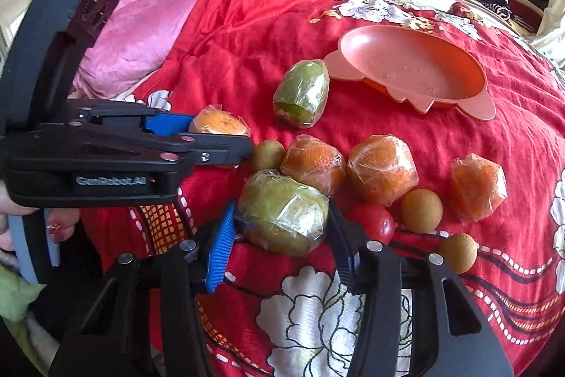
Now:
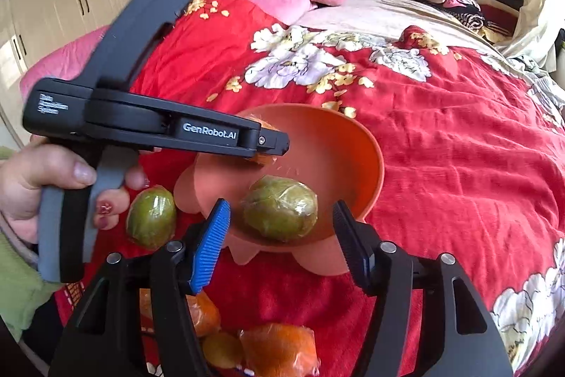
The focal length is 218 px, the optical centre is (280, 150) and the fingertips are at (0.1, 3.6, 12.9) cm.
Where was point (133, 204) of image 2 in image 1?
[291, 72]
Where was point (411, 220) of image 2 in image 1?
[504, 109]
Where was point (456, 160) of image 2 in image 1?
[513, 88]
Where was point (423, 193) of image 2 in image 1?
[503, 99]
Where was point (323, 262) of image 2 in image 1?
[484, 109]
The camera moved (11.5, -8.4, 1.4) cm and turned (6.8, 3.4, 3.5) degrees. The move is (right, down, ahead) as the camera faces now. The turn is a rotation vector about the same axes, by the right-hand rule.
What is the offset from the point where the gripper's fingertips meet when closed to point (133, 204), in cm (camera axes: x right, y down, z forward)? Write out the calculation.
In image 1: (291, 72)
Lens distortion: too large to triangulate
Depth ≈ 14.2 cm
Right of the camera ≈ -11.8 cm
Down from the camera ≈ 4.4 cm
Offset = (right, down, depth) - fingertips = (-11.8, 4.4, 14.2) - (0.1, 3.6, 12.9) = (-11.9, 0.8, 1.3) cm
Between the fingers? no
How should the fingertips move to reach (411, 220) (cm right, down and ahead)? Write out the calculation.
In image 1: (504, 109)
Lens distortion: too large to triangulate
Depth ≈ 12.3 cm
Right of the camera ≈ 8.9 cm
Down from the camera ≈ 4.8 cm
Offset = (right, down, depth) - fingertips = (8.9, 4.8, 12.3) - (0.1, 3.6, 12.9) = (8.8, 1.2, -0.6) cm
Between the fingers? no
